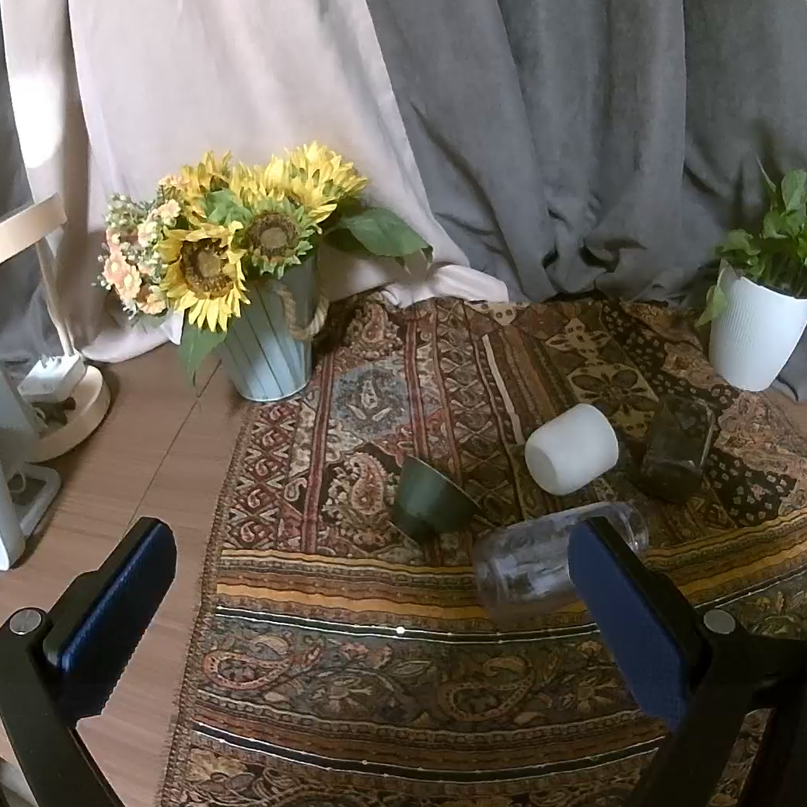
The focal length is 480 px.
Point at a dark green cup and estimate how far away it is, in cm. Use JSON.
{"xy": [430, 497], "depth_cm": 35.0}
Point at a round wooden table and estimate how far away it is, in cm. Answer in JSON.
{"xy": [129, 448], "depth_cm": 50.3}
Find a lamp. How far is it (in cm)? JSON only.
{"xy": [67, 371], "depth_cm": 54.9}
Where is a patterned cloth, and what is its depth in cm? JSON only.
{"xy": [378, 674], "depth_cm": 28.9}
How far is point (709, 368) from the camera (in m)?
0.494
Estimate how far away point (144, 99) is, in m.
0.445
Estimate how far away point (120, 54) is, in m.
0.407
